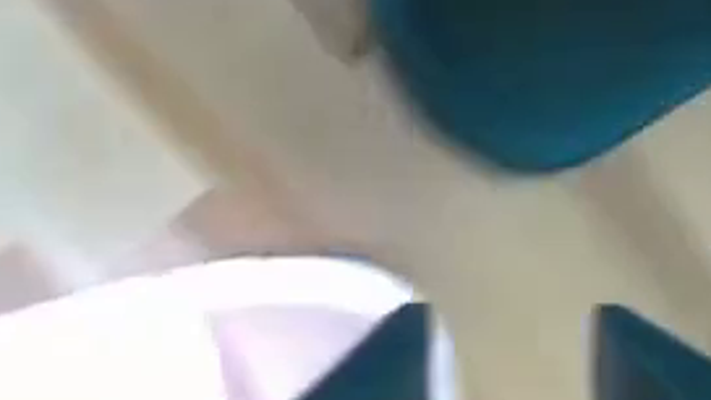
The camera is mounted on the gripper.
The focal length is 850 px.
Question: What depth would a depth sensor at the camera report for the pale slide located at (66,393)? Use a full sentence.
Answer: The image puts the pale slide located at (66,393) at a depth of 0.220m.

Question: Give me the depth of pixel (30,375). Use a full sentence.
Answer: In this image, the depth of pixel (30,375) is roughly 0.218m.

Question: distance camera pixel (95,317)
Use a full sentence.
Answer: The distance from the camera to pixel (95,317) is 0.216m.

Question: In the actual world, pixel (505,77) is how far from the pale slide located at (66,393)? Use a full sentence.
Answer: The estimated distance from the pale slide located at (66,393) to pixel (505,77) is 0.135m.

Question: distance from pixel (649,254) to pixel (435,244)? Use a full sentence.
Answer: Pixel (649,254) and pixel (435,244) are 0.060m apart.

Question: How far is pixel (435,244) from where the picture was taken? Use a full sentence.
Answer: The range from the camera to pixel (435,244) is 0.221m.

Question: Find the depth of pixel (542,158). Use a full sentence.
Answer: The distance between the lens and pixel (542,158) is 0.218m.

